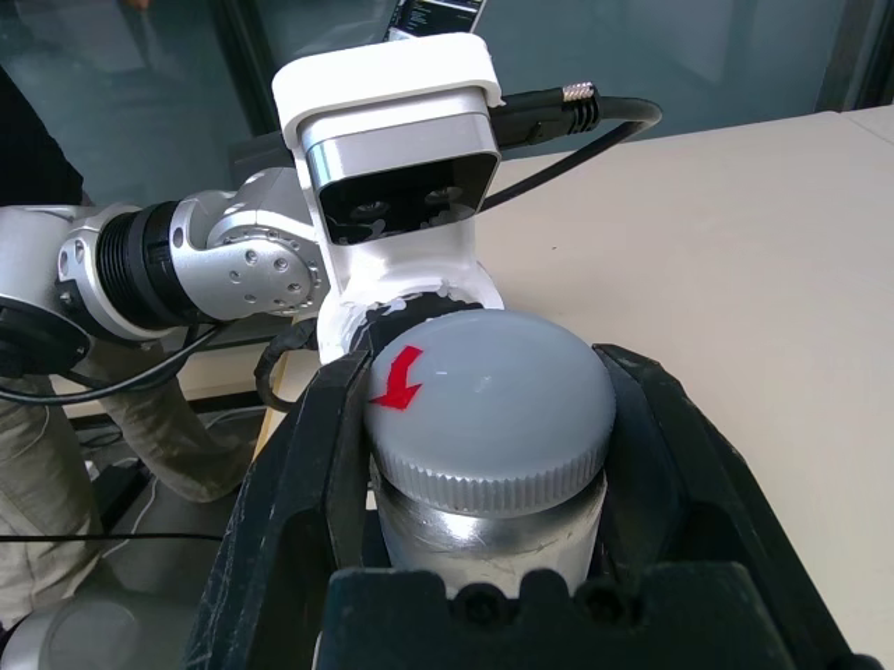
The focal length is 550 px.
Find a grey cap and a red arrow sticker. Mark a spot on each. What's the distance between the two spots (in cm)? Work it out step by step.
Grey cap: pixel (492, 405), depth ≈ 10.3 cm
Red arrow sticker: pixel (398, 394), depth ≈ 10.8 cm
Difference across the image ≈ 1.8 cm
Depth difference = 10.8 - 10.3 = 0.5 cm
Total distance = √(difference across the image² + depth difference²) = √(1.8² + 0.5²) = 1.9 cm
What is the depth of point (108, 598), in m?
0.44
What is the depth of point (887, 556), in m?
0.24
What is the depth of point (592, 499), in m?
0.11
